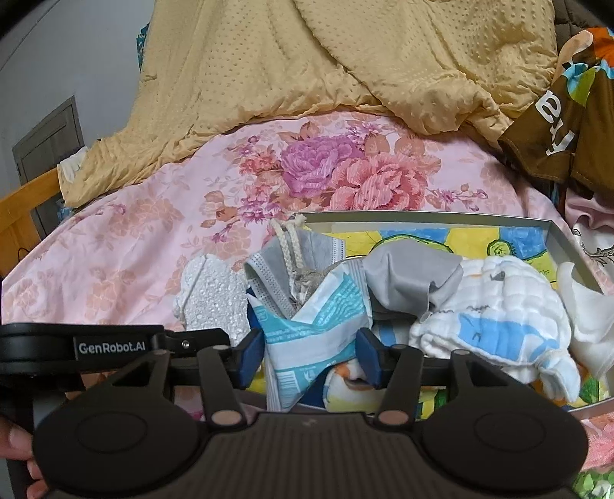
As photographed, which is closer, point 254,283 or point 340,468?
point 340,468

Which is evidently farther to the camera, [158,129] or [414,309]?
[158,129]

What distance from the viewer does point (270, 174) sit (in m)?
0.420

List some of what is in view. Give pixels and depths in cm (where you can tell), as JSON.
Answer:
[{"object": "crumpled white-and-teal packet", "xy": [315, 323], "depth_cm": 14.5}, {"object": "door", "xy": [50, 146]}, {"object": "grey cloth", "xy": [411, 280], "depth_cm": 16.7}, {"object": "floral bedspread", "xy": [154, 246], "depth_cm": 32.5}, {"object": "white quilted cloth", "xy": [499, 307], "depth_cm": 14.6}, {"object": "face mask", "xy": [319, 250]}]

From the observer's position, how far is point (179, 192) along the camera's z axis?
1.325 ft

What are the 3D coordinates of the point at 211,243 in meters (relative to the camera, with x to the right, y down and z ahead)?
(-0.126, -0.031, 0.348)

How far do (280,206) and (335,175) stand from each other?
9.7 cm

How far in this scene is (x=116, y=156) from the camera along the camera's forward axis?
53.1 cm

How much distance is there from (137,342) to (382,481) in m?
0.117

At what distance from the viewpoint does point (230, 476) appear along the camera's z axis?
3.9 cm

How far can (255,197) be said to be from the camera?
40.0cm

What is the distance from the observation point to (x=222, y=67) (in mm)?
513

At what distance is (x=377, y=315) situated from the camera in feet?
0.598

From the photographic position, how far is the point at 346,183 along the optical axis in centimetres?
40.9

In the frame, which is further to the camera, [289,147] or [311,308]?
[289,147]

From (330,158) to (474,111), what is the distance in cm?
26.1

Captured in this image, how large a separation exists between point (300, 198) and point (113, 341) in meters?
0.345

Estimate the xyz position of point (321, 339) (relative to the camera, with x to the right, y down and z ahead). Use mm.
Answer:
(5, 36, 141)
